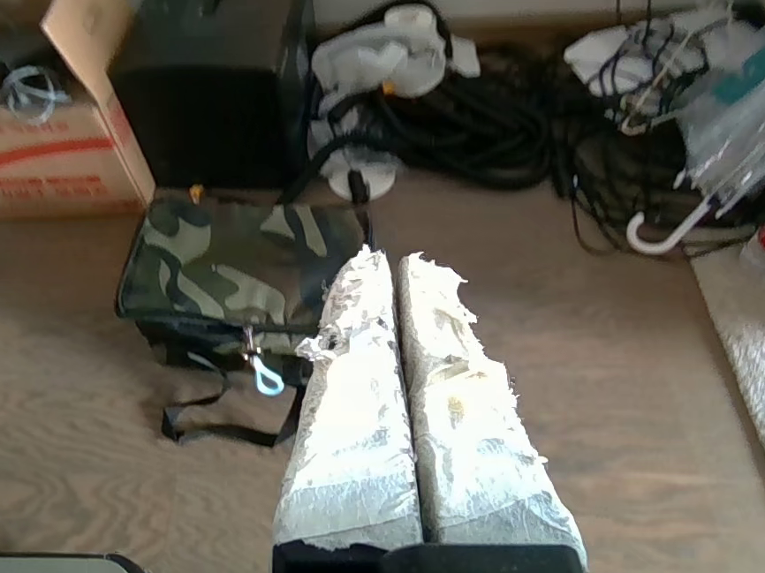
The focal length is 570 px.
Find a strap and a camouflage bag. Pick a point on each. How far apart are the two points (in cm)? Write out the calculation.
Strap: pixel (232, 432), depth ≈ 78.6 cm
Camouflage bag: pixel (237, 262), depth ≈ 73.5 cm
Gap across the image ≈ 23.0 cm
Depth gap = 78.6 − 73.5 = 5.1 cm
Total distance = √(gap across the image² + depth gap²) = √(23.0² + 5.1²) = 23.6 cm
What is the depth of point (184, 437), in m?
0.79
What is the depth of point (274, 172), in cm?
99.0
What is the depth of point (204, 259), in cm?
74.0
